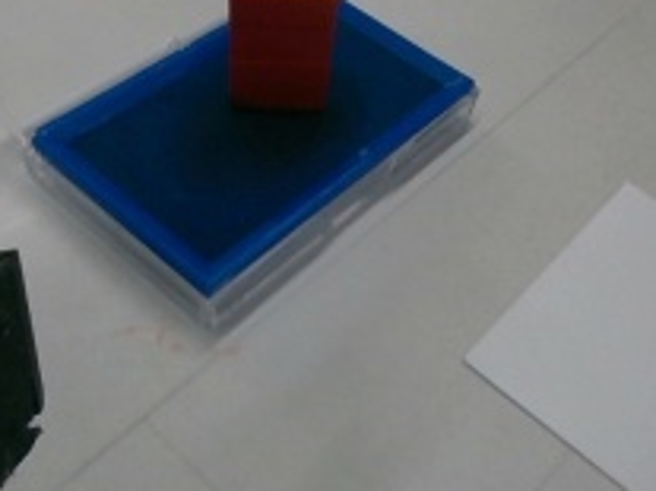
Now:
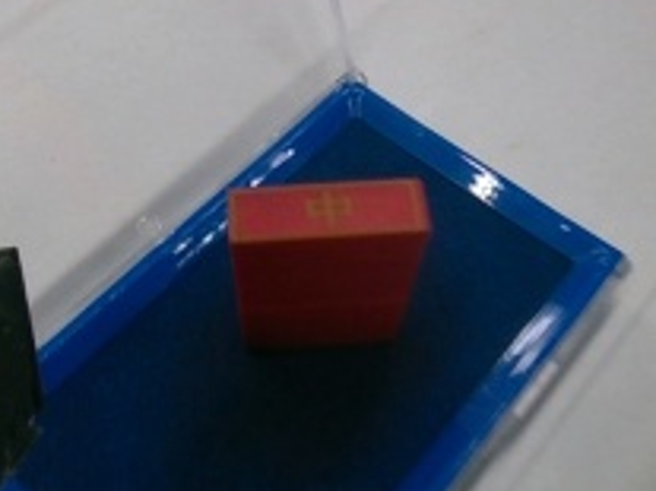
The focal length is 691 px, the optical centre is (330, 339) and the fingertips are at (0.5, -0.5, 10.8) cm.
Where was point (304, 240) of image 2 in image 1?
out of view
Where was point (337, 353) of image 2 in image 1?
[286, 116]
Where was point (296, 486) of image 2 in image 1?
[255, 175]
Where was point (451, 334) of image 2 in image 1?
[359, 114]
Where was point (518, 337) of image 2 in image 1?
[401, 121]
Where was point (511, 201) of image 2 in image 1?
[407, 50]
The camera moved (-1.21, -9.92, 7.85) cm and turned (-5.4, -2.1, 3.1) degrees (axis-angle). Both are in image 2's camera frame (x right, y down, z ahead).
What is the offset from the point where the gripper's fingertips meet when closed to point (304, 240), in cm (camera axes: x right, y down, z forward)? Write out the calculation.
In image 1: out of view, so can't triangulate
Depth by eye: about 11.1 cm
Right of the camera = (x - centre x) * depth / focal length = (304 - 330) * 11.1 / 691 = -0.4 cm
Down from the camera = (y - centre y) * depth / focal length = (240 - 339) * 11.1 / 691 = -1.6 cm
Offset = (right, down, depth) - fingertips = (-0.4, -1.6, 11.1) - (0.5, -0.5, 10.8) = (-0.9, -1.1, 0.3) cm
Between the fingers? maybe
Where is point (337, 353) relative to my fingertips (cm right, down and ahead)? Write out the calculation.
In image 1: (286, 116)
Lens distortion: small
Corrected for the turn = (286, 116) rotated by (5.4, 2.1, -3.1) degrees = (296, 44)
Parallax in y = 44 - 353 = -309 px
Pixels from centre = 44 - 339 = -295 px
Depth = (focal length * move down - pixels from centre * move ahead) / parallax = (691 * (-9.92) - (-295) * 7.85) / (-309) = (-6854.72 - (-2315.75)) / (-309) = -4538.97 / (-309) = 14.7 cm
Right of the camera = (x - centre x) * depth / focal length = (337 - 330) * 14.7 / 691 = 0.1 cm
Down from the camera = (y - centre y) * depth / focal length = (353 - 339) * 14.7 / 691 = 0.3 cm
Offset = (right, down, depth) - fingertips = (0.1, 0.3, 14.7) - (0.5, -0.5, 10.8) = (-0.4, 0.8, 3.9) cm
Between the fingers? no
